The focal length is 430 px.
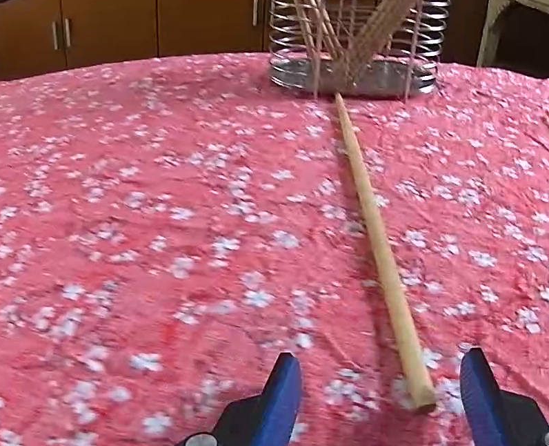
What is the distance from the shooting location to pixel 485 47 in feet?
4.225

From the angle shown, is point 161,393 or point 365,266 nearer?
point 161,393

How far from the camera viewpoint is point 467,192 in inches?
8.58

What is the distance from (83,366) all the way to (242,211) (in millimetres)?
105

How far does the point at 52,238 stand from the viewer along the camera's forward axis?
19.5 centimetres

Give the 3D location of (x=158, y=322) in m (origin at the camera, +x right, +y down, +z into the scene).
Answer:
(-0.044, 0.035, 0.152)

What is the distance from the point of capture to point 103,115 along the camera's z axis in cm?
32.3

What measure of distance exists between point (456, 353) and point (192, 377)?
9.1cm

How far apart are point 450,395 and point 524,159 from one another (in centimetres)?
20.3

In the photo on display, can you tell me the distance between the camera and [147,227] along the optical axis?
19.8cm

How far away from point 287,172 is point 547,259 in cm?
14.4

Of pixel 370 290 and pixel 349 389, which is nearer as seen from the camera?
pixel 349 389

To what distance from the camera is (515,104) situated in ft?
1.162

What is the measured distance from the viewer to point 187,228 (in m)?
0.196

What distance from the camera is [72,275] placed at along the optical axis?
17.3cm

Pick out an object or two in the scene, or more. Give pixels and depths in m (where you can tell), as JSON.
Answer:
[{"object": "wire utensil holder", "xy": [360, 13]}, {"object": "pink floral cloth", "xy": [108, 220], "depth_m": 0.204}]

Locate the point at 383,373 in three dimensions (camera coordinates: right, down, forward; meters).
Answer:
(0.034, 0.049, 0.130)

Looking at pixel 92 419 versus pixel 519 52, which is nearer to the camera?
pixel 92 419
